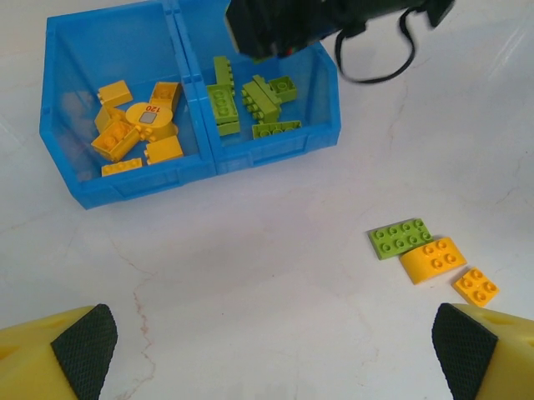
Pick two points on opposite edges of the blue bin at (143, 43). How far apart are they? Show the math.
Real span ≈ 30.1 cm
Opposite edges: (41, 119), (327, 54)
Apparent span = √((327 - 41)² + (119 - 54)²) = 293 px
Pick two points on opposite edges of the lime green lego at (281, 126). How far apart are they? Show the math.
Real span ≈ 6.3 cm
Opposite edges: (253, 132), (300, 123)
Apparent span = √((300 - 253)² + (132 - 123)²) = 48 px
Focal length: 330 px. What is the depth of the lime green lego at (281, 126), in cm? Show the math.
Depth = focal length × real span / apparent span = 330 × 6.3 / 48 = 43.3 cm
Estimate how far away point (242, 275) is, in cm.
34.8
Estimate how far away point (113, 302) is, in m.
0.34
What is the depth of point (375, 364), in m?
0.30
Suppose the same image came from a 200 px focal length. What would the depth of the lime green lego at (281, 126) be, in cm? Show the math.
Depth = focal length × real span / apparent span = 200 × 6.3 / 48 = 26.2 cm
